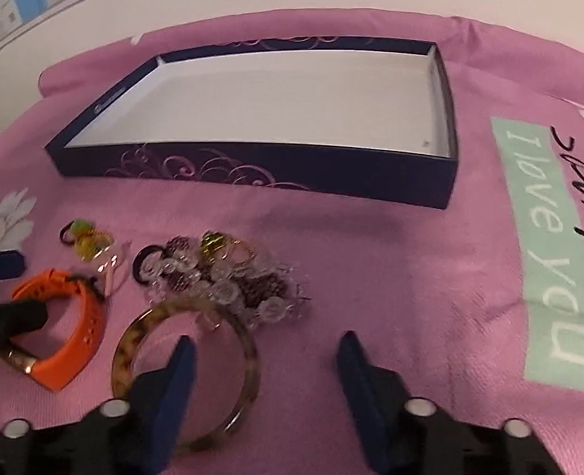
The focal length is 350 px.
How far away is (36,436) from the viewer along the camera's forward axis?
0.055 metres

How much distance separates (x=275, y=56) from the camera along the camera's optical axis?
306mm

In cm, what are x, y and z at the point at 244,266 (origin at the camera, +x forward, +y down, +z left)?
(15.4, 1.3, 2.2)

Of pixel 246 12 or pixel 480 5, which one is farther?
pixel 246 12

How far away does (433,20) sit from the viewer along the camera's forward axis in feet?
0.969

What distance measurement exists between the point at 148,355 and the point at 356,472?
9.6 cm

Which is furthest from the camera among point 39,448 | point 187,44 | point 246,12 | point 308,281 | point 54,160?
point 187,44

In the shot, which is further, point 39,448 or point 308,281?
point 308,281

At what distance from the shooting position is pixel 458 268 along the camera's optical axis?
0.463 ft

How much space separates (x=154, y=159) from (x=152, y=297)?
94mm

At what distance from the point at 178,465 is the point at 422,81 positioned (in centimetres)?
31.4

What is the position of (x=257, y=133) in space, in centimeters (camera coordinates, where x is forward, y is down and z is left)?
(23.2, -7.2, 2.3)

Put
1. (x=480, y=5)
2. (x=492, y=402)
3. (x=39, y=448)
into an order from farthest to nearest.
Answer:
(x=480, y=5) → (x=492, y=402) → (x=39, y=448)

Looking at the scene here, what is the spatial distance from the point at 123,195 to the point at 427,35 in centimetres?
33.3

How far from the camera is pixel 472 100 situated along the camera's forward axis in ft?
0.791

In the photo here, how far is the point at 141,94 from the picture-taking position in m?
0.321

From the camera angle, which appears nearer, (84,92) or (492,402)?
(492,402)

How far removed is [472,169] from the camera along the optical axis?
185 mm

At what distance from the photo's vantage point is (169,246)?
16.6 centimetres

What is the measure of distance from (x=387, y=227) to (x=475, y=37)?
0.932 feet

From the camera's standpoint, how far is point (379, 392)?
0.083 metres

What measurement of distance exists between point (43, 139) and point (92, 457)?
408mm

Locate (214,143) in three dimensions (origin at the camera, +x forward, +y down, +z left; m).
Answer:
(0.178, -0.051, 0.041)
